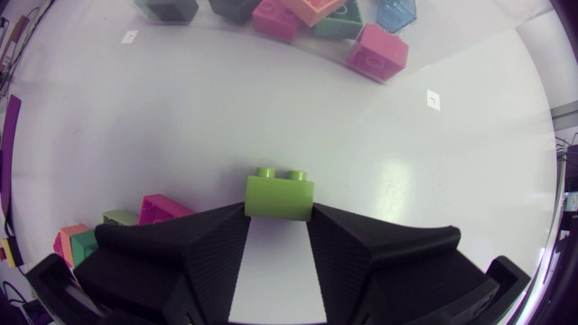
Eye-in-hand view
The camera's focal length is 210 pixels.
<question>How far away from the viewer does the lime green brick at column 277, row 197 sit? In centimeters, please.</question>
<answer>9.2 centimeters</answer>
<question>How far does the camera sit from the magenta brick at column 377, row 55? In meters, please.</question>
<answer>0.101 meters</answer>
